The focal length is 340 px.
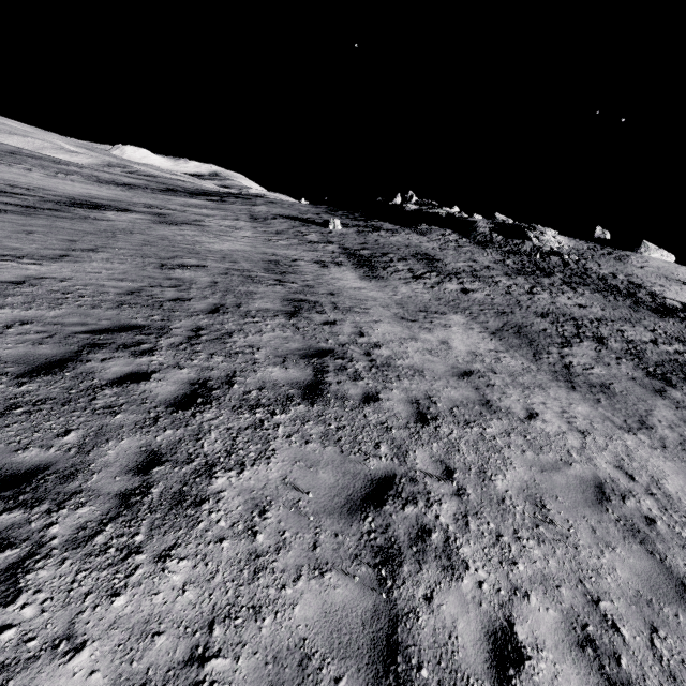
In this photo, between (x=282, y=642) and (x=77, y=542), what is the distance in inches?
78.1

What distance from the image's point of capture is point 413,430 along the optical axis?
19.9 ft

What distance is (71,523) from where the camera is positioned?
10.4 ft

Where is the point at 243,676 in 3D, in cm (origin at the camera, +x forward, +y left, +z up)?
(254, 74, -248)

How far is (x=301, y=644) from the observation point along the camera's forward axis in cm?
281

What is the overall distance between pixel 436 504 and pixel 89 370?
557cm

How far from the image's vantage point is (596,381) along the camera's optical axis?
1201 centimetres

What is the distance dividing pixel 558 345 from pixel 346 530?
14200 mm

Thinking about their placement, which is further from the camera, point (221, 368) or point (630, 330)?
point (630, 330)

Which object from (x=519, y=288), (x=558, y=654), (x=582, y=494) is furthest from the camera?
(x=519, y=288)

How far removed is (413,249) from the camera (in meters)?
31.3

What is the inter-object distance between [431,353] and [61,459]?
878 centimetres

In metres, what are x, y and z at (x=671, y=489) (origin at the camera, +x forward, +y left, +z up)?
(6.59, -6.31, -2.81)

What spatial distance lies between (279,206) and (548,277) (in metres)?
34.6

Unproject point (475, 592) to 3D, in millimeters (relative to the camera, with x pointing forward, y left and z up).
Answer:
(3611, -1394, -2624)

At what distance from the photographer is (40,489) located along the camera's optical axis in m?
3.41

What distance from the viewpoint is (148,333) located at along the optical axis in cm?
691

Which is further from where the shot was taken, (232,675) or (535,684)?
(535,684)

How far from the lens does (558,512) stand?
4914mm

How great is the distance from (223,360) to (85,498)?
344 centimetres

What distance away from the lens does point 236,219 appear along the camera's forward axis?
96.4 ft

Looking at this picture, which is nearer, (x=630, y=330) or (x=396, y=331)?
(x=396, y=331)

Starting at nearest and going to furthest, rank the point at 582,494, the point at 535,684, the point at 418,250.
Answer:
the point at 535,684 < the point at 582,494 < the point at 418,250
